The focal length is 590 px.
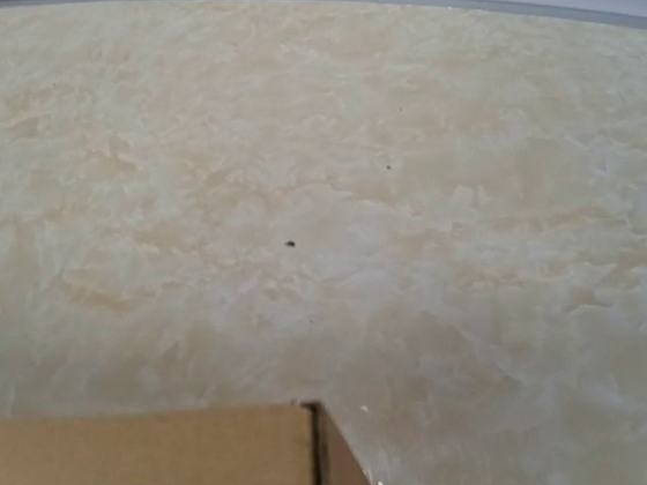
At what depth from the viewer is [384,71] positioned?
0.441m

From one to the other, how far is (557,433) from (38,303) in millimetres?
325

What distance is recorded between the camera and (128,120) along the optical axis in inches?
18.05

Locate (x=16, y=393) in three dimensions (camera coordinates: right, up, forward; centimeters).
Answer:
(-18.9, -9.3, 33.1)

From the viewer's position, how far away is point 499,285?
0.324 meters

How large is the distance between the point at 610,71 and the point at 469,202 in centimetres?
16.9

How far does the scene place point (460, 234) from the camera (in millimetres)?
347

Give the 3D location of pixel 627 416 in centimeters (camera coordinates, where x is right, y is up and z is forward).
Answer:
(15.3, -8.7, 27.1)

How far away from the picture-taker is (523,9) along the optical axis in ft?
1.535

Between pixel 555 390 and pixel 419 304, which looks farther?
pixel 419 304

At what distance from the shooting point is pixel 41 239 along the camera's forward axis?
0.400m

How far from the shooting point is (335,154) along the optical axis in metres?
0.400

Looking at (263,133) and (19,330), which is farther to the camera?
(263,133)

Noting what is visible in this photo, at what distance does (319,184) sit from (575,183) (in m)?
0.165

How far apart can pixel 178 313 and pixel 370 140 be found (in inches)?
6.83

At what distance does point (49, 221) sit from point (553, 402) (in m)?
0.357

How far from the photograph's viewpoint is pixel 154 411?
1.023ft

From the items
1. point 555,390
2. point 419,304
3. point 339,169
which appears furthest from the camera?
point 339,169

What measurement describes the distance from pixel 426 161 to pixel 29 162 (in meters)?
0.317

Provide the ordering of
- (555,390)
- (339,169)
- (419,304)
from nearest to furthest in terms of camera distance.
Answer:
1. (555,390)
2. (419,304)
3. (339,169)

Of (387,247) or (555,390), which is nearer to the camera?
(555,390)

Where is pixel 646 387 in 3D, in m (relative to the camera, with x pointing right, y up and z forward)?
(0.166, -0.074, 0.277)

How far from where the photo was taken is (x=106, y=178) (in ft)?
1.389
